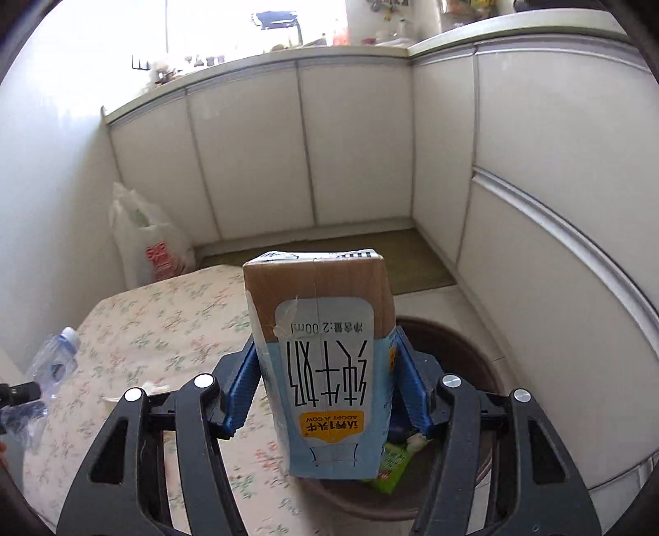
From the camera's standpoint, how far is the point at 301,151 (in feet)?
2.719

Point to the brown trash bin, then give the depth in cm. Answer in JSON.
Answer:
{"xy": [457, 346], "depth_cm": 29.2}

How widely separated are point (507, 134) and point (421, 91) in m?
0.445

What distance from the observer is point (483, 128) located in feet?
1.438

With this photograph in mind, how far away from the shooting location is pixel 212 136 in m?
0.747

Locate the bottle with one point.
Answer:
(54, 363)

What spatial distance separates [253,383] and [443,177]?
78.6cm

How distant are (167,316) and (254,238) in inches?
25.57

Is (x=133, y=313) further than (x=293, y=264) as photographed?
Yes

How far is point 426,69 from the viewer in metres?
0.577

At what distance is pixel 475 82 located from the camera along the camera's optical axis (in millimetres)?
398

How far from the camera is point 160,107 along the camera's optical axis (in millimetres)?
635

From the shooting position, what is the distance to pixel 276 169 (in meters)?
0.858

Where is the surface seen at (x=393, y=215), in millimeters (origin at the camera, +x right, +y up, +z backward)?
(263, 224, -1021)

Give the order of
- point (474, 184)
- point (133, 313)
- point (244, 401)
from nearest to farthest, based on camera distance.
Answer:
point (244, 401) → point (133, 313) → point (474, 184)

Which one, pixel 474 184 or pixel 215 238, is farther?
pixel 215 238

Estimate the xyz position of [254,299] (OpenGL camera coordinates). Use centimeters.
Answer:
(-2.7, -1.1, -8.7)

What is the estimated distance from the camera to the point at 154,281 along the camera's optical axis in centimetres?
79.2

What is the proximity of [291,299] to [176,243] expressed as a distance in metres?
0.966
